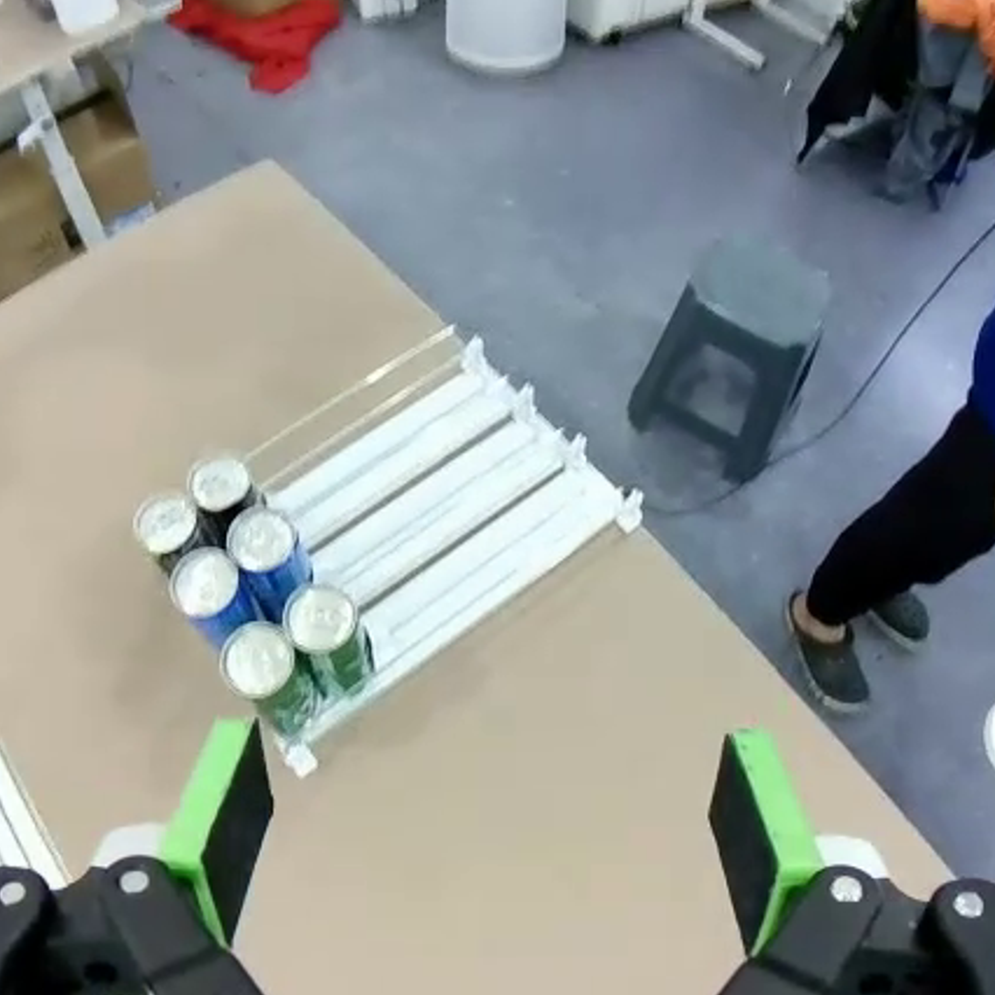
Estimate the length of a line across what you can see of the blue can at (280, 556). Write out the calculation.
Actual size ≈ 4.4 cm
Endpoints: (246, 575), (300, 546)
Size in the image = √((300 − 246)² + (575 − 546)²) = 61 px
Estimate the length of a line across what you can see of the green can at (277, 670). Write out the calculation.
Actual size ≈ 4.5 cm
Endpoints: (250, 700), (294, 652)
Size in the image = √((294 − 250)² + (700 − 652)²) = 65 px
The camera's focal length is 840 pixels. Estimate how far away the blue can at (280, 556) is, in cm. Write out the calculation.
Depth = focal length × actual size / size in the image = 840 × 4.4 / 61 = 60.6 cm
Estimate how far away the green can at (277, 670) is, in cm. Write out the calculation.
Depth = focal length × actual size / size in the image = 840 × 4.5 / 65 = 58.2 cm
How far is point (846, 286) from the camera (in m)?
2.090
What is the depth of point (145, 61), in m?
2.593
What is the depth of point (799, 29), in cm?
270.3
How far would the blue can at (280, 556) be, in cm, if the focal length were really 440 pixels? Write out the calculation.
Depth = focal length × actual size / size in the image = 440 × 4.4 / 61 = 31.7 cm
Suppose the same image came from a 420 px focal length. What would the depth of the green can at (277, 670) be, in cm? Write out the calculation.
Depth = focal length × actual size / size in the image = 420 × 4.5 / 65 = 29.1 cm
